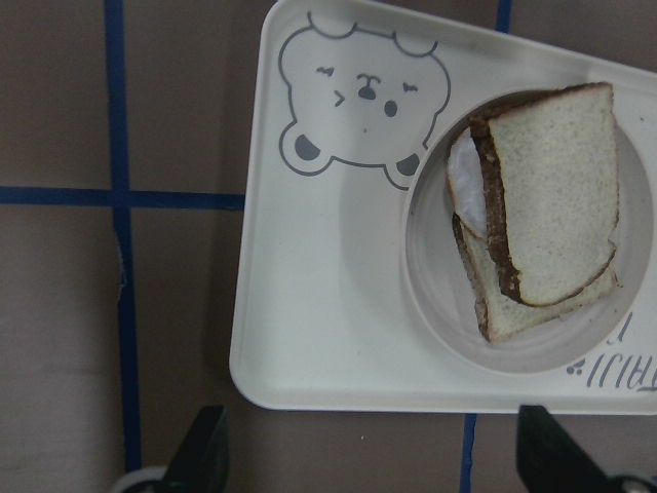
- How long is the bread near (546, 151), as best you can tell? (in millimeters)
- 132 mm.
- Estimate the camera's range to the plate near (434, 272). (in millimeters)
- 340 mm.
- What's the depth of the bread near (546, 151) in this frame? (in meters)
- 0.285 m.
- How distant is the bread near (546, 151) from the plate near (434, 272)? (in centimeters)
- 10.9 cm.
